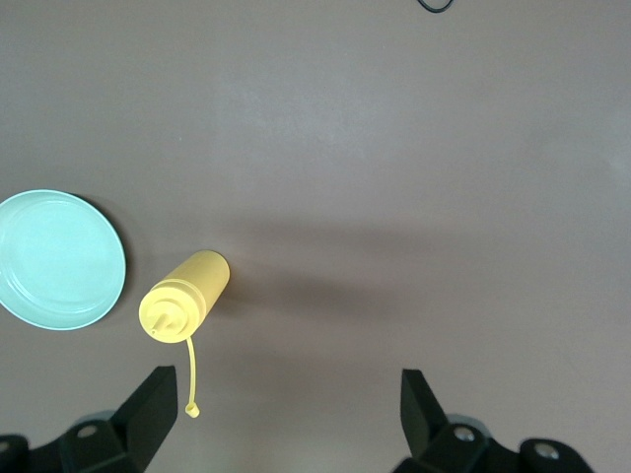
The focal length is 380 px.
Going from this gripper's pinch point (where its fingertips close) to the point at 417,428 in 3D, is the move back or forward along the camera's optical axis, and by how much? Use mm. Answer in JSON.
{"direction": "back", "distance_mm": 41}

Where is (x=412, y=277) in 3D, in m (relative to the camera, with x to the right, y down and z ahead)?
(0.135, 0.056, 0.546)

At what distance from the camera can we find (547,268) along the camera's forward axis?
0.543m

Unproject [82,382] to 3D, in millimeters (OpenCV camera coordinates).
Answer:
(-361, 222, 580)

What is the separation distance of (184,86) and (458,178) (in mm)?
387

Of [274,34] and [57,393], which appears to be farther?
[57,393]

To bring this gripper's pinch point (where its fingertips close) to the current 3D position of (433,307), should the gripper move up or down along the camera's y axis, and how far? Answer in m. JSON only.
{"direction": "down", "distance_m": 0.042}

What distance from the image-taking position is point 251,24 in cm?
48.4

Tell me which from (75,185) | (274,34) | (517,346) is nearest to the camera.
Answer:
(274,34)

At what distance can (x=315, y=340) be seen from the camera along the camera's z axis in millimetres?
564

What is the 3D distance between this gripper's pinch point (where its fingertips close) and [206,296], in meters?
0.287

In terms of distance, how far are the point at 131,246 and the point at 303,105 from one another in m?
0.310

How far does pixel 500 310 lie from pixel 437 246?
5.42 inches

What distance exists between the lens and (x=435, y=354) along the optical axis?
0.568 meters

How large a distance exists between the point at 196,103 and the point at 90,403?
1.585 ft

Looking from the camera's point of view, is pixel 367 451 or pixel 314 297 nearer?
pixel 314 297

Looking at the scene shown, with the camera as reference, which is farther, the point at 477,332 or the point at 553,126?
the point at 477,332

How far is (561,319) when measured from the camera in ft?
1.832

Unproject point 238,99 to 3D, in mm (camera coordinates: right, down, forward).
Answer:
(-105, -183, 501)

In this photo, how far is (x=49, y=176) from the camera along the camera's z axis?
0.521 m

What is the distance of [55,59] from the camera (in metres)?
0.493

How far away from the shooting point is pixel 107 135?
51.1 centimetres

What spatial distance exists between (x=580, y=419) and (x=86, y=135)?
84.0 centimetres

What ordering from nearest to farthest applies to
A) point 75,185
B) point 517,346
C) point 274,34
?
1. point 274,34
2. point 75,185
3. point 517,346

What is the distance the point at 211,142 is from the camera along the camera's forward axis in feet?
1.679

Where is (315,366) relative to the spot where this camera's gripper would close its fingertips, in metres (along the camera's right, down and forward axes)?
(0.008, 0.132, 0.408)

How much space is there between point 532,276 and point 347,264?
0.880 ft
